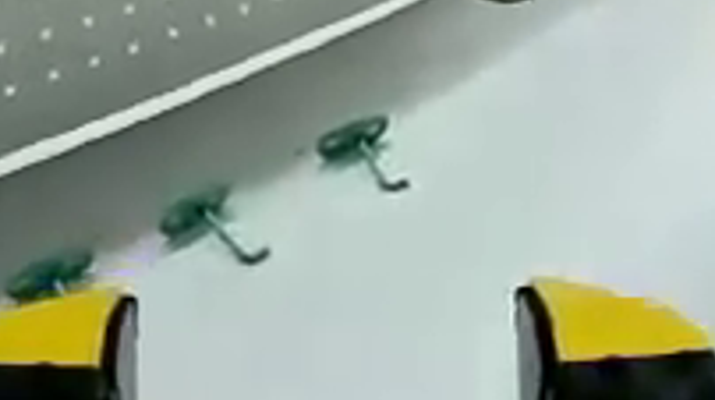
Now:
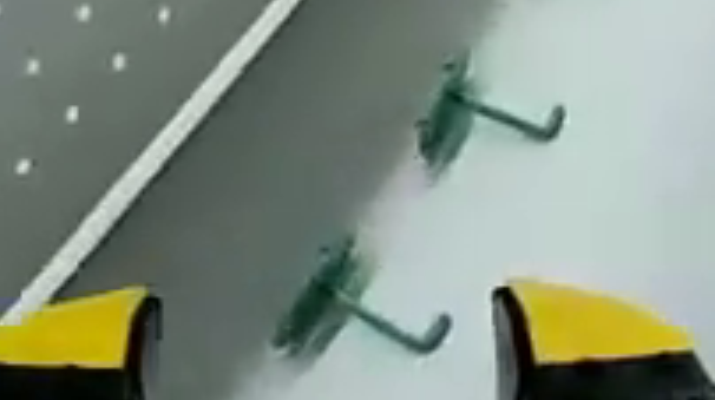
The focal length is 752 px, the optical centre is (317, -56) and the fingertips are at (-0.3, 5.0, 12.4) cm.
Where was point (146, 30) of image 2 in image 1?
[39, 79]
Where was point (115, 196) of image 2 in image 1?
out of view
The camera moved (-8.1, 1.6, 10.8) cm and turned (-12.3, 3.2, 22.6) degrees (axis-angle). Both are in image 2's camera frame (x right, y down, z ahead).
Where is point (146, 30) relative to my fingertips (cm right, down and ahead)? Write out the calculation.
Match in image 1: (39, 79)
Lens distortion: too large to triangulate
Depth ~ 26.8 cm
Right of the camera = (x - centre x) * depth / focal length = (146 - 317) * 26.8 / 752 = -6.1 cm
Down from the camera = (y - centre y) * depth / focal length = (30 - (-56)) * 26.8 / 752 = 3.1 cm
Offset = (right, down, depth) - fingertips = (-6.1, 3.1, 26.8) - (-0.3, 5.0, 12.4) = (-5.8, -1.9, 14.4) cm
If I closed now, would that point be between the fingertips? no
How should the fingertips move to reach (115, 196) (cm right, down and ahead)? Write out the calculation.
Match in image 1: out of view, so can't triangulate
Depth ~ 26.6 cm
Right of the camera ~ -7.7 cm
Down from the camera ~ 9.5 cm
Offset = (right, down, depth) - fingertips = (-7.7, 9.5, 26.6) - (-0.3, 5.0, 12.4) = (-7.4, 4.5, 14.2) cm
If I closed now, would that point be between the fingertips? no
